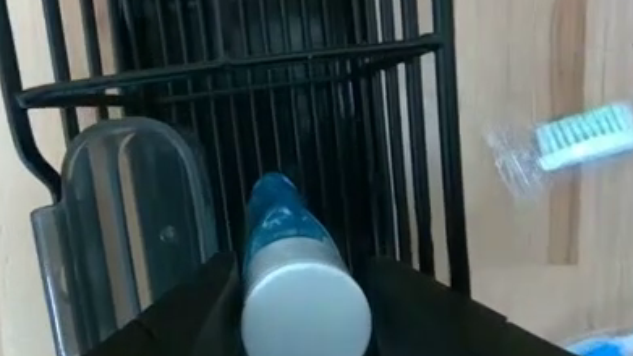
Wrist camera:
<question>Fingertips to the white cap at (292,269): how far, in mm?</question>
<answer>19 mm</answer>
